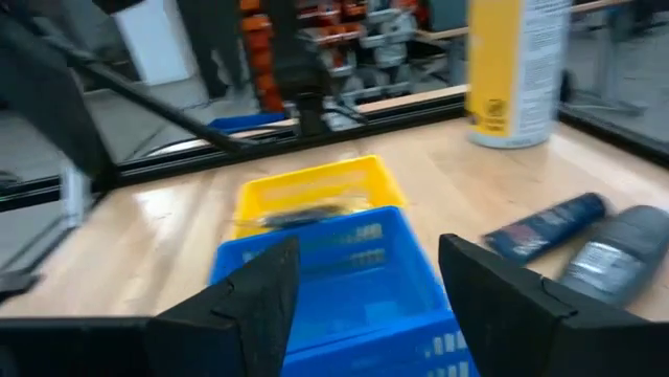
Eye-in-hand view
**Question:** what is distance of the surface at (492, 145) to the camera
I need it in m.
**Answer:** 0.460 m.

**Question:** Checking: how far is the surface at (376, 94) from my camera right now (m)?
**Answer:** 2.147 m.

**Question:** From the camera, how far is the surface at (238, 252) (m)?
**Answer:** 0.276 m.

**Question:** Work out how much farther the surface at (402, 130) lies from the camera than the surface at (261, 350) does. I need it in m.
**Answer:** 0.508 m.

**Question:** Judging from the image, how far is the surface at (492, 145) from the surface at (238, 252) (m)?
**Answer:** 0.365 m.

**Question:** For this image, determine the depth of the surface at (190, 358). I need it in m.
**Answer:** 0.043 m.

**Question:** Camera-to-surface at (194, 96) range (m)?
**Answer:** 4.280 m.

**Question:** need distance the surface at (194, 96) to the surface at (261, 350)
I need it in m.
**Answer:** 4.732 m.

